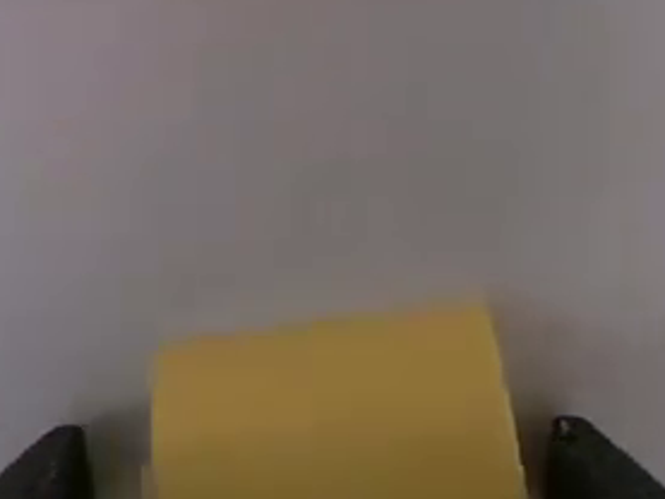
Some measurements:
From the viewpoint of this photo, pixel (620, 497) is 78 mm away.
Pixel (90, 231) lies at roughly 87 mm from the camera.
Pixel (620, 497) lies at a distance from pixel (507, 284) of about 21 mm.
